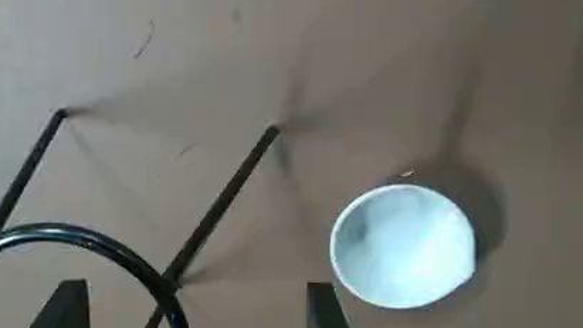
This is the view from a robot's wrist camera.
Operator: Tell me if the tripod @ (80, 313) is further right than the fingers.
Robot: no
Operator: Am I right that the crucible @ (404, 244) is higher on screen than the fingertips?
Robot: yes
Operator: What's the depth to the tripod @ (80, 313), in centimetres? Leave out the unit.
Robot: 13.8
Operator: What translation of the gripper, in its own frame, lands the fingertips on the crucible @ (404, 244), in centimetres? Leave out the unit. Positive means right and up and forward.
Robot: [+9.5, -2.6, +11.4]
